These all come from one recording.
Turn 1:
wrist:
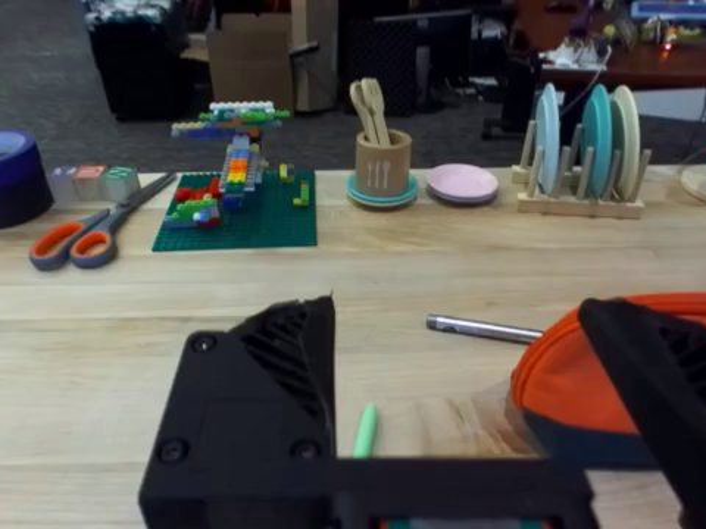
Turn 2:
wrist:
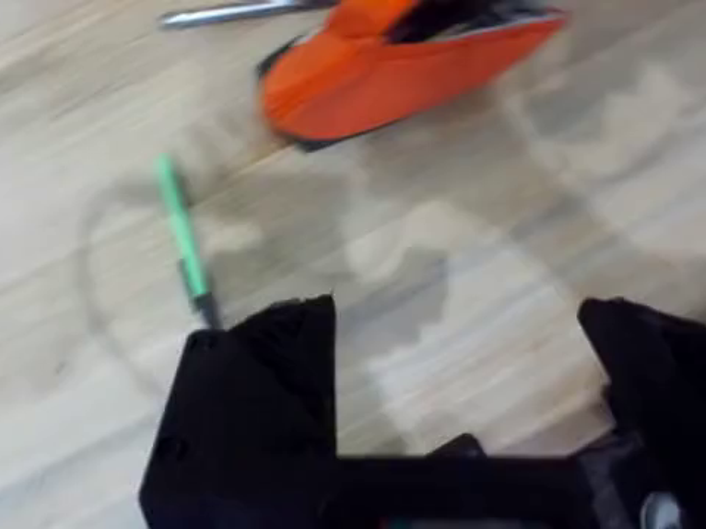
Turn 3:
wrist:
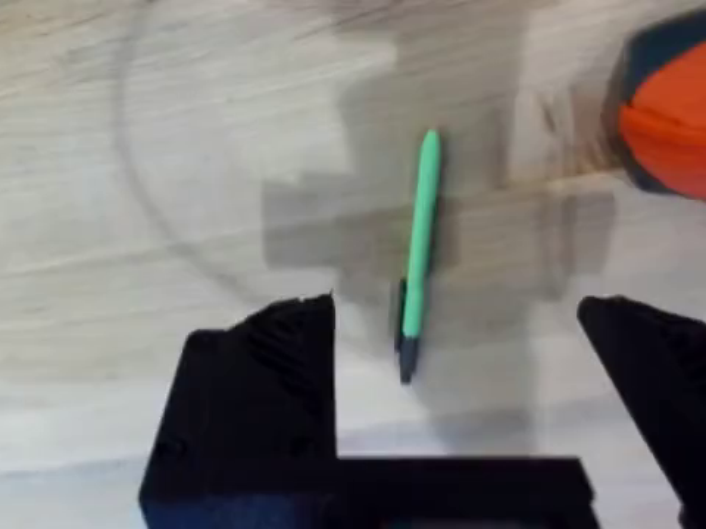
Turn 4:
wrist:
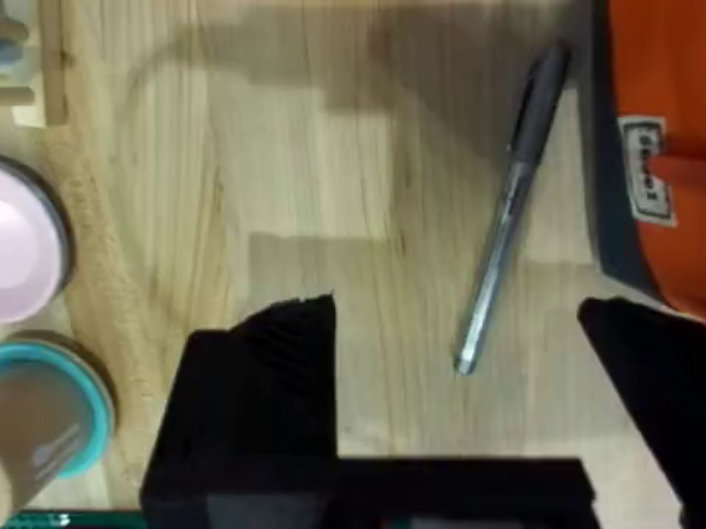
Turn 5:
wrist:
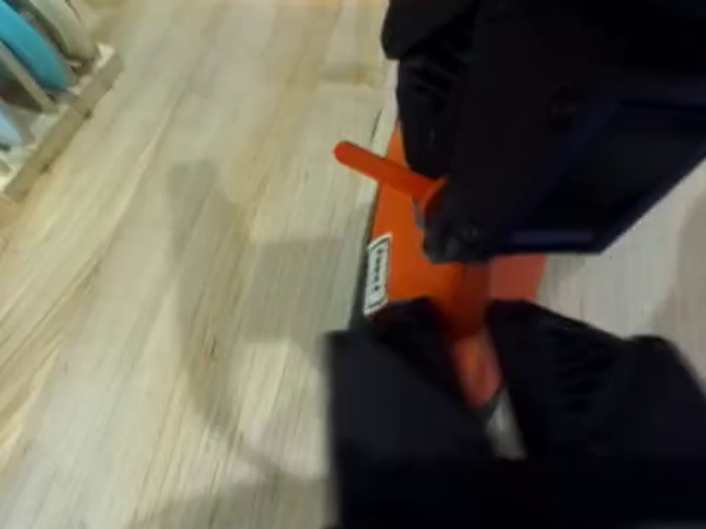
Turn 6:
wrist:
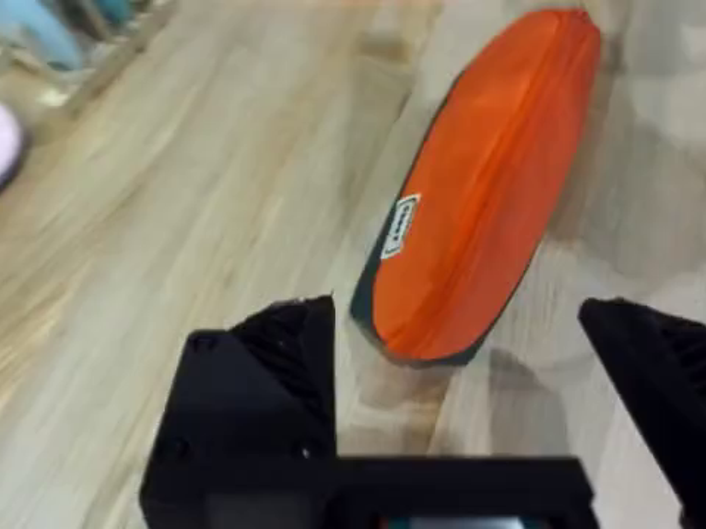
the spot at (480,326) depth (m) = 0.27
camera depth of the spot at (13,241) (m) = 0.33
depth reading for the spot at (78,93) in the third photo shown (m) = 0.27
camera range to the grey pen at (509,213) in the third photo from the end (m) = 0.23
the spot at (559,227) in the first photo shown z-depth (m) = 0.56
